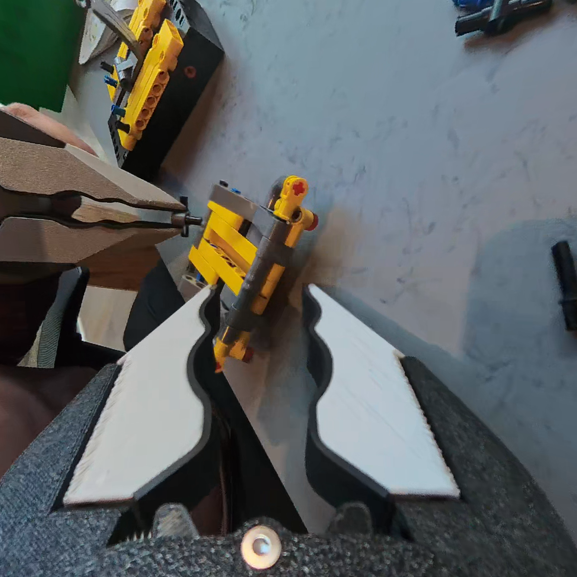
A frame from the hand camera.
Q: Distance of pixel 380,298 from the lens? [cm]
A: About 13.3 cm from the camera.
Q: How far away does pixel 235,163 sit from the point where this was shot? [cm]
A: Roughly 20.4 cm from the viewpoint.
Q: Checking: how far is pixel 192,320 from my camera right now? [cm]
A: I'd say 10.8 cm.
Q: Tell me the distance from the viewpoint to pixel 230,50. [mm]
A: Estimated at 219 mm.
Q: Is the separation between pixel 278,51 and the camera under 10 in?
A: yes
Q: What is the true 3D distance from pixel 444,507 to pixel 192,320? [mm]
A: approx 80 mm
